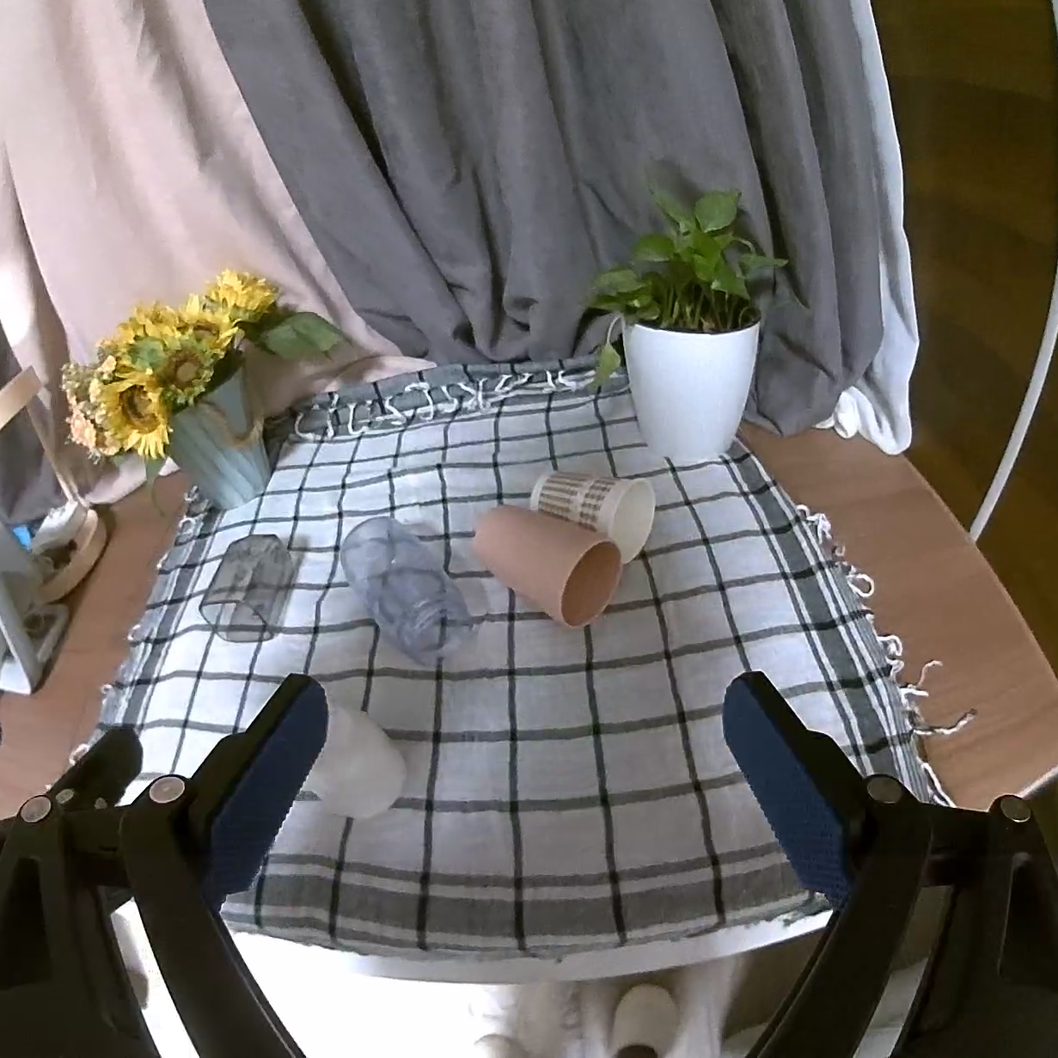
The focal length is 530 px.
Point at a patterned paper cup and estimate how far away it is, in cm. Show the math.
Location: (594, 504)
Edge pixels: (551, 472), (651, 531)
Apparent size = √((651 − 551)² + (531 − 472)²) = 116 px
True size ≈ 10.1 cm
Depth = focal length × true size / apparent size = 530 × 10.1 / 116 = 46.1 cm
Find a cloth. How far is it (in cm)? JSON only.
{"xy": [559, 715], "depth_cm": 35.5}
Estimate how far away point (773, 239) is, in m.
0.458
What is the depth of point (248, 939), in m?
0.256
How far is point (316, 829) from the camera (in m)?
0.306
